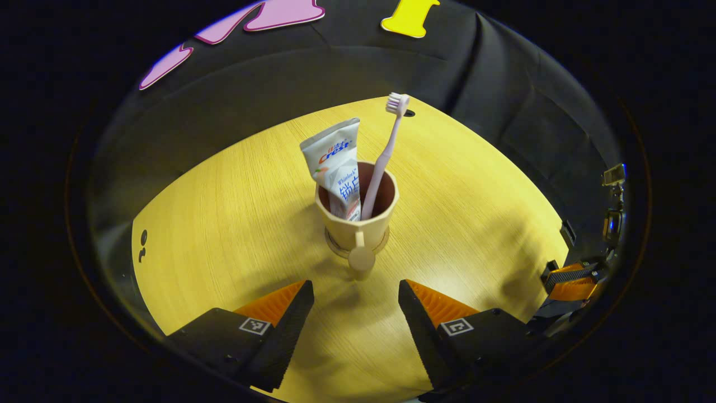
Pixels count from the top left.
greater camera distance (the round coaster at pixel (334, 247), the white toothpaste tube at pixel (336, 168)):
The round coaster
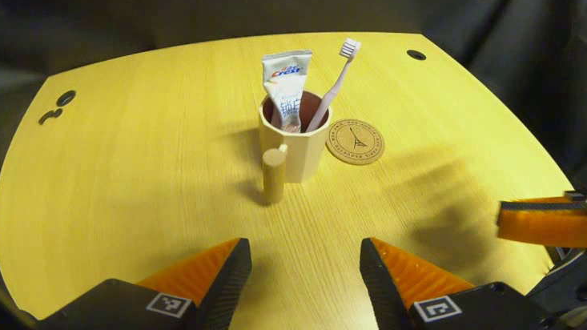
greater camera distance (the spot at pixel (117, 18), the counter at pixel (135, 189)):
The spot at pixel (117, 18)
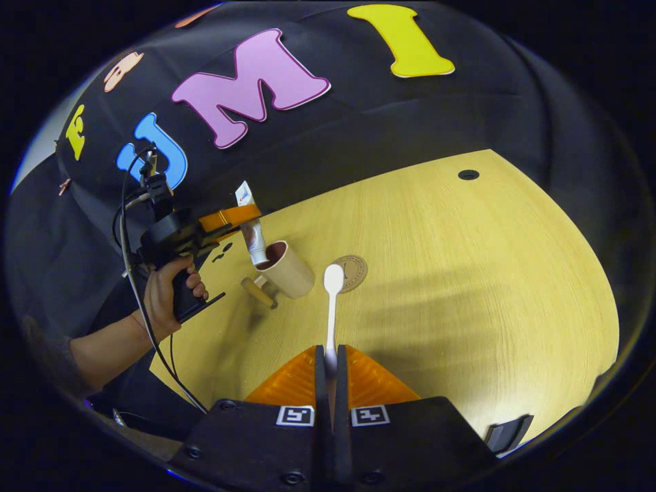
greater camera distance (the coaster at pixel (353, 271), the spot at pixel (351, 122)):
The spot at pixel (351, 122)
